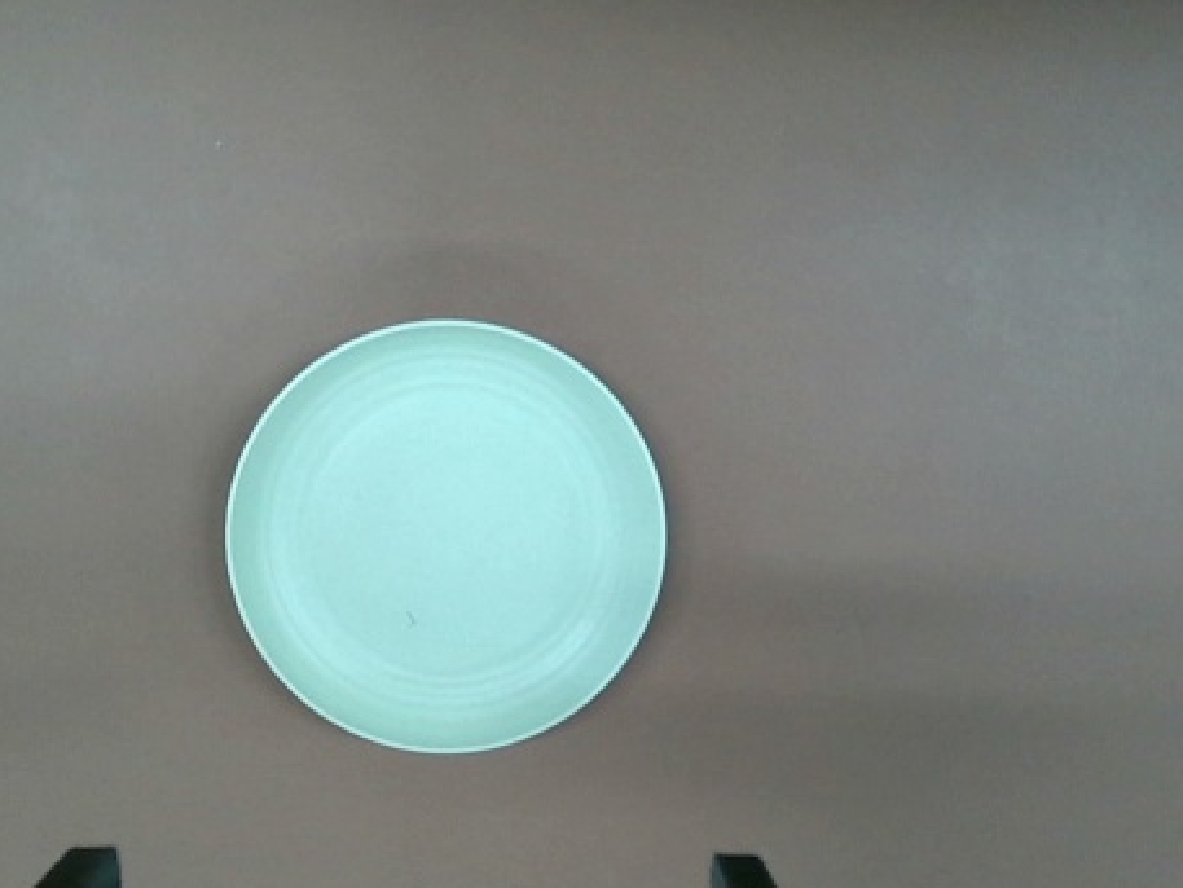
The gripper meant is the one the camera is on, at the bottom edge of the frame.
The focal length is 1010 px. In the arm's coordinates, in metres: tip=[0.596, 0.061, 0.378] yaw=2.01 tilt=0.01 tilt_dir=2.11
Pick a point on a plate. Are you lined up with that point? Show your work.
Plate: pixel (446, 521)
Spot straight below the gripper: (453, 545)
Gap right in the picture ≈ -0.003 m
Gap up in the picture ≈ 0.012 m
Picture right, in the arm's axes = (cos(yaw), sin(yaw)) = (cos(2.01), sin(2.01)) = (-0.425, 0.905)
Picture up, in the arm's axes = (-sin(yaw), cos(yaw)) = (-0.905, -0.425)
Move = gap right · picture right + gap up · picture up = -0.003 · (-0.425, 0.905) + 0.012 · (-0.905, -0.425) = (-0.010, -0.008) m
Target = tip + move = (0.596, 0.061) + (-0.010, -0.008) = (0.586, 0.053) m
Length of the move = √((-0.010)² + (-0.008)²) = 0.013 m
Lined up (within 0.02 m)? 0.013 < 0.02, so yes
